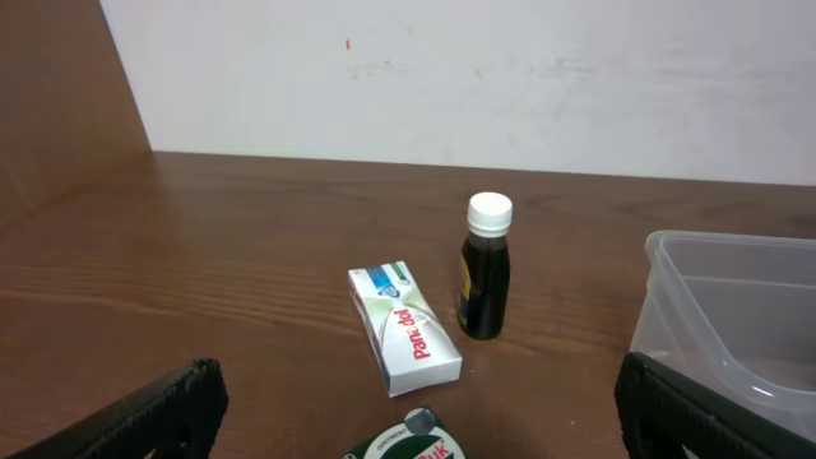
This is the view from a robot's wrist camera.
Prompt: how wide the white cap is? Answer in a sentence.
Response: It's about 2.8 centimeters across.

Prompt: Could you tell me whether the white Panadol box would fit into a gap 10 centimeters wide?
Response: yes

